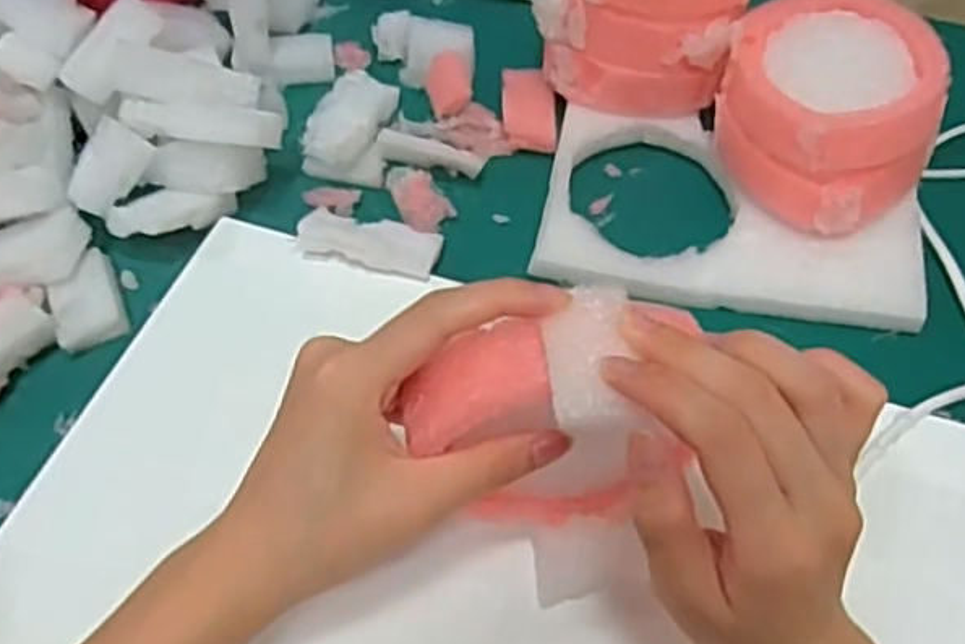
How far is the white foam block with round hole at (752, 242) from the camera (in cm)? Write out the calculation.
Endpoints: (548, 184), (926, 265)
Actual span ≈ 18.4 cm
Span in the image = √((926 − 548)² + (265 − 184)²) = 387 px
Focal length ≈ 980 px
Depth = focal length × actual span / span in the image = 980 × 18.4 / 387 = 46.6 cm
